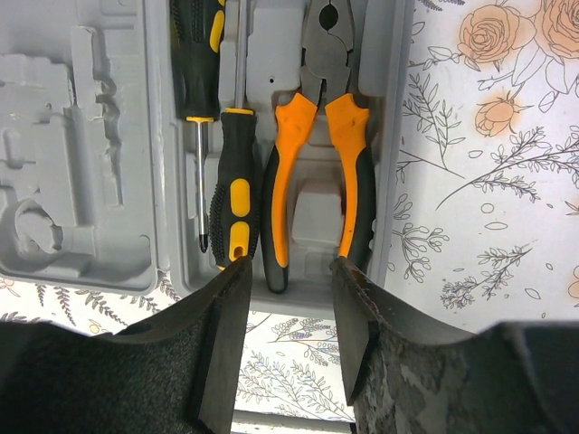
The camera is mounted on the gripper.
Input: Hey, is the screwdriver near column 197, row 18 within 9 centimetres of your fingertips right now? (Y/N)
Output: N
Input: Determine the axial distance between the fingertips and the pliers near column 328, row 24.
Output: 9.2 centimetres
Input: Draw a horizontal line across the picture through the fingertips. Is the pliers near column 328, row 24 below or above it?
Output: above
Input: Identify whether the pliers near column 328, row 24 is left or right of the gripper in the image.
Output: right
